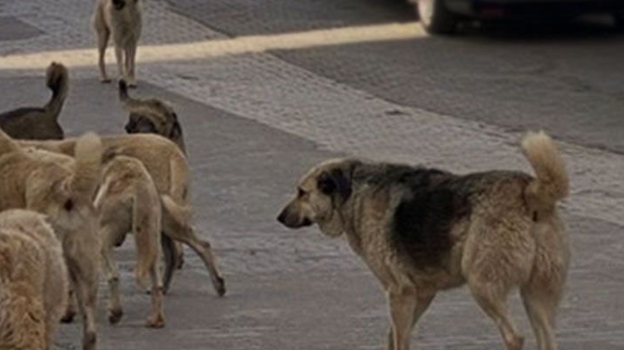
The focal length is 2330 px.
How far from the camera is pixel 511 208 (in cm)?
977

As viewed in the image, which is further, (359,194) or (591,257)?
(591,257)

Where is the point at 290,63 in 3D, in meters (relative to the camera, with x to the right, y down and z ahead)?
(-0.20, -1.02, 21.30)

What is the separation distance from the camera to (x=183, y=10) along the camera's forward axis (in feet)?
77.4

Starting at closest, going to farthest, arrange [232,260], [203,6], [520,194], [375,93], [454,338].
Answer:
[520,194], [454,338], [232,260], [375,93], [203,6]

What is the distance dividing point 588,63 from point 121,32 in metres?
4.58

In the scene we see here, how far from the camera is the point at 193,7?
23.8 m

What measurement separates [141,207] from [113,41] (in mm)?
8236

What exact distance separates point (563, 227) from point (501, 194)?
0.30 m

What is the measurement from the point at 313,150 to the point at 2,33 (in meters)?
5.64

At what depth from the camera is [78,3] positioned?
23.7m

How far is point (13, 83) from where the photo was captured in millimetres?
19629

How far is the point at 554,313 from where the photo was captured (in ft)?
32.5

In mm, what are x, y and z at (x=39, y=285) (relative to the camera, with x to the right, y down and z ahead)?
(-1047, 423, 8907)

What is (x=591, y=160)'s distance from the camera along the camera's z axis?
17.3 metres

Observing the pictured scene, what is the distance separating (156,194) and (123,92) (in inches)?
110

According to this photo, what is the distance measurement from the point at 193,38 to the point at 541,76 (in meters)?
3.51

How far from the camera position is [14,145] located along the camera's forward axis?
452 inches

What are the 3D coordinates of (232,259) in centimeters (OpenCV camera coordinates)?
(-47, 51, 1387)

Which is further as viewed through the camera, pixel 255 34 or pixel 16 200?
pixel 255 34

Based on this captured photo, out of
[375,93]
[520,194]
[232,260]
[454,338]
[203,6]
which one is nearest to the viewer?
[520,194]

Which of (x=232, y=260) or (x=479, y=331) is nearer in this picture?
(x=479, y=331)

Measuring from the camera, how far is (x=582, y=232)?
14.7 m
